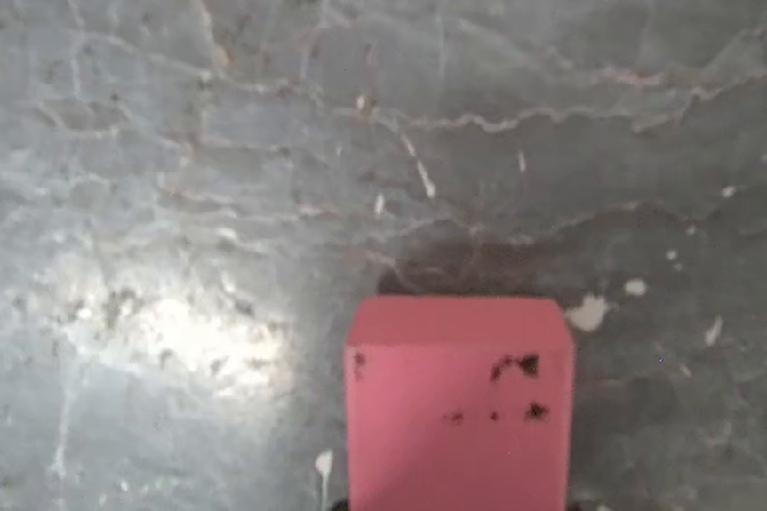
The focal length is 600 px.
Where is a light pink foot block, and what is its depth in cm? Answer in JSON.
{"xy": [460, 371], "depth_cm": 8.3}
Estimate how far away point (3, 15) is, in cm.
8.3
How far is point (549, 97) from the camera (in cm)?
8.6
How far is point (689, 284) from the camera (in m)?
0.091
